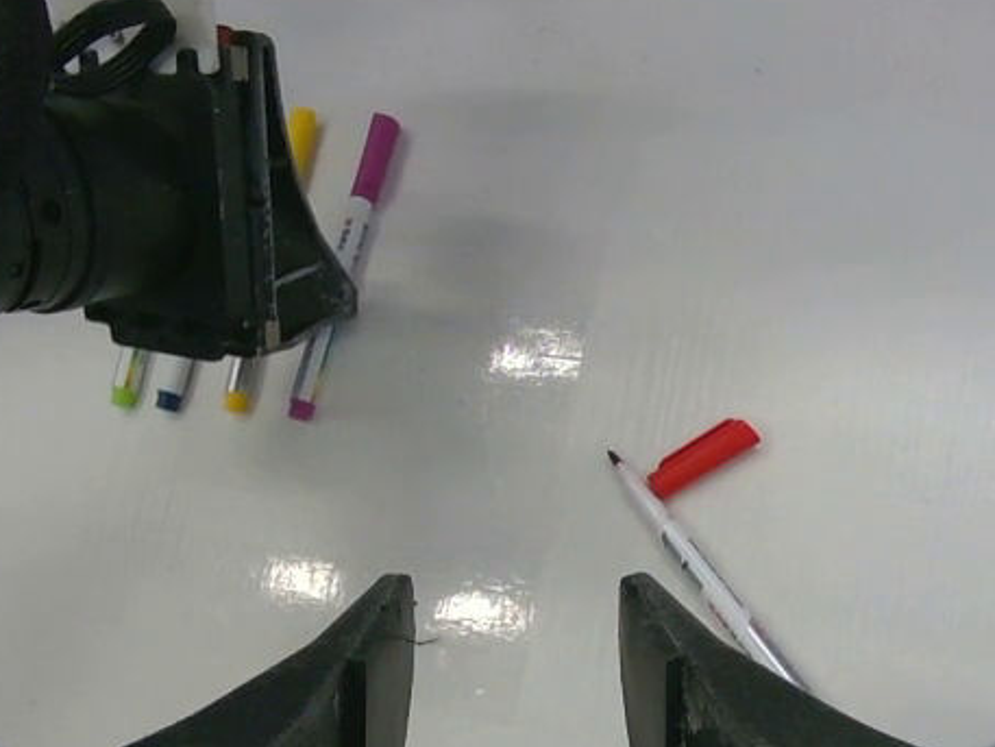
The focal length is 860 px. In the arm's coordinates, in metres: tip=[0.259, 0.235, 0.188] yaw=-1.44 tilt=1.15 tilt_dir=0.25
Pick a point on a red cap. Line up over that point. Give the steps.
Red cap: at (732, 436)
Spot straight below the gripper: (645, 656)
Gap right in the image ≈ 0.036 m
Gap up in the image ≈ 0.078 m
Image right, in the arm's axes = (cos(yaw), sin(yaw)) = (cos(-1.44), sin(-1.44)) = (0.130, -0.991)
Image up, in the arm's axes = (-sin(yaw), cos(yaw)) = (0.991, 0.130)
Move = gap right × image right + gap up × image up = 0.036 × (0.130, -0.991) + 0.078 × (0.991, 0.130) = (0.082, -0.026) m
Goal = tip + move = (0.259, 0.235) + (0.082, -0.026) = (0.341, 0.209) m
Length of the move = √(0.082² + (-0.026)²) = 0.086 m
Lined up before the move (within 0.02 m)? 0.086 ≥ 0.02, so no
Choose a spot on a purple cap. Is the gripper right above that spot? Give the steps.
Purple cap: at (384, 131)
Spot straight below the gripper: (645, 656)
Gap right in the image ≈ -0.102 m
Gap up in the image ≈ 0.226 m
Image right, in the arm's axes = (cos(yaw), sin(yaw)) = (cos(-1.44), sin(-1.44)) = (0.130, -0.991)
Image up, in the arm's axes = (-sin(yaw), cos(yaw)) = (0.991, 0.130)
Move = gap right × image right + gap up × image up = -0.102 × (0.130, -0.991) + 0.226 × (0.991, 0.130) = (0.211, 0.130) m
Goal = tip + move = (0.259, 0.235) + (0.211, 0.130) = (0.470, 0.365) m
Length of the move = √(0.211² + 0.130²) = 0.248 m
Lined up (within 0.02 m)? 0.248 ≥ 0.02, so no
